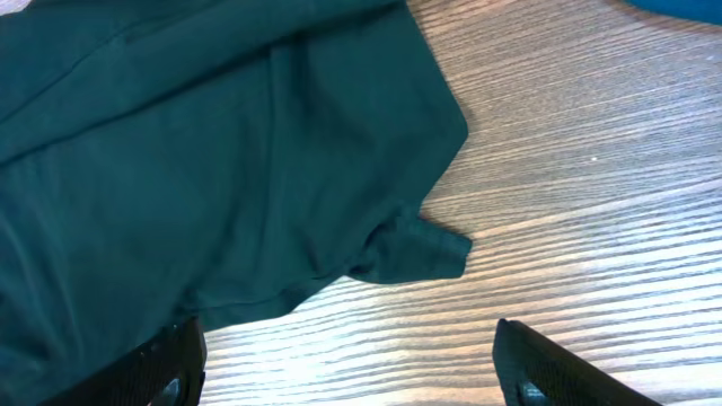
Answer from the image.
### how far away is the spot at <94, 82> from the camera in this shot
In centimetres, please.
25.6

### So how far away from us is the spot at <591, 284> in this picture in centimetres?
21.2

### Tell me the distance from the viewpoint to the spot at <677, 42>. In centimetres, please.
18.1

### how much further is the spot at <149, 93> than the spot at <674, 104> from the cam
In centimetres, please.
6.7

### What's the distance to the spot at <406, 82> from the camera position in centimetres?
21.5

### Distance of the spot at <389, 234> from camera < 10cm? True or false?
false

